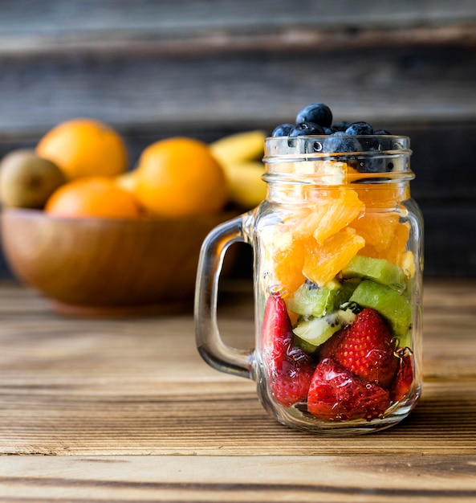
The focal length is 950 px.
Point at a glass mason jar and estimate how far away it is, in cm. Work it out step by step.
Pixel: (327, 287)
Opposite edges: (320, 431), (327, 137)
Span in the image = sqrt((327 - 320)^2 + (431 - 137)^2) = 294 px
Physical span: about 13.5 cm
Distance from the camera = focal length * physical span / span in the image = 950 * 13.5 / 294 = 43.6 cm
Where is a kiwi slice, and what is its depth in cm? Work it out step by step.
Pixel: (320, 297)
Opposite edges: (287, 306), (356, 285)
Span in the image = sqrt((356 - 287)^2 + (306 - 285)^2) = 72 px
Physical span: about 3.3 cm
Distance from the camera = focal length * physical span / span in the image = 950 * 3.3 / 72 = 43.5 cm
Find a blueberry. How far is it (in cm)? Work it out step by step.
Pixel: (315, 114)
Opposite edges: (298, 114), (331, 115)
Span in the image = sqrt((331 - 298)^2 + (115 - 114)^2) = 33 px
Physical span: about 1.6 cm
Distance from the camera = focal length * physical span / span in the image = 950 * 1.6 / 33 = 46.1 cm
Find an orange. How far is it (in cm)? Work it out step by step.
Pixel: (93, 199)
Opposite edges: (50, 198), (137, 202)
Span in the image = sqrt((137 - 50)^2 + (202 - 198)^2) = 87 px
Physical span: about 6.3 cm
Distance from the camera = focal length * physical span / span in the image = 950 * 6.3 / 87 = 68.8 cm
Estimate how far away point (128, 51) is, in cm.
85.8
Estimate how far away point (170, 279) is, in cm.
70.4
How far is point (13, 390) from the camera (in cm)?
52.3
